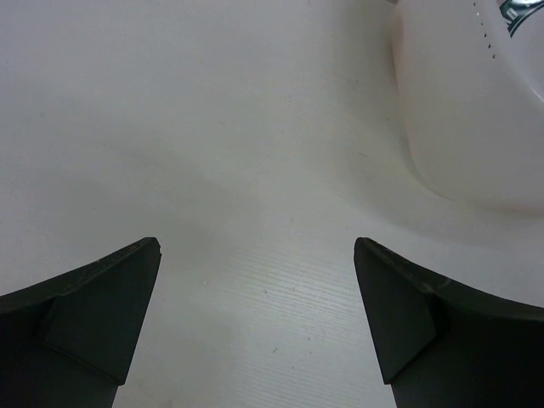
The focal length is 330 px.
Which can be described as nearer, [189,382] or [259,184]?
[189,382]

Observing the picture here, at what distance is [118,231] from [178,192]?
5.7cm

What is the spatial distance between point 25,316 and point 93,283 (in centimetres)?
2.6

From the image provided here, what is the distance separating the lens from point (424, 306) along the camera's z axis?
0.275ft

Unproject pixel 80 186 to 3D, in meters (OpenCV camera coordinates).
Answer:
(-0.156, -0.018, 0.265)

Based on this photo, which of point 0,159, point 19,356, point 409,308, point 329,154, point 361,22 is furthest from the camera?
point 361,22

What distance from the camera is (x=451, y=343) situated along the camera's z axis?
72 mm

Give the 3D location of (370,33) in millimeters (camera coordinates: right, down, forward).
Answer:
(125, -228, 430)

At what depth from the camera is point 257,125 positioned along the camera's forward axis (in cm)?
33.0

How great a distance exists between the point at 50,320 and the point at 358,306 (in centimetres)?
25.2

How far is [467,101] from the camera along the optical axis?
287mm

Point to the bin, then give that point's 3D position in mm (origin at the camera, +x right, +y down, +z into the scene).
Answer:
[476,111], at (170, -82, 277)

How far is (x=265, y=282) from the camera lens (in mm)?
274

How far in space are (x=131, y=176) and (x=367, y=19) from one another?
0.369 m

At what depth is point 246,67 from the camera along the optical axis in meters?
0.355

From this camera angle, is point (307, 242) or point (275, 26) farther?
point (275, 26)

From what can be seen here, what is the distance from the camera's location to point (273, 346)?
0.843 ft

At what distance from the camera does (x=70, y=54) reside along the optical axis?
1.011ft
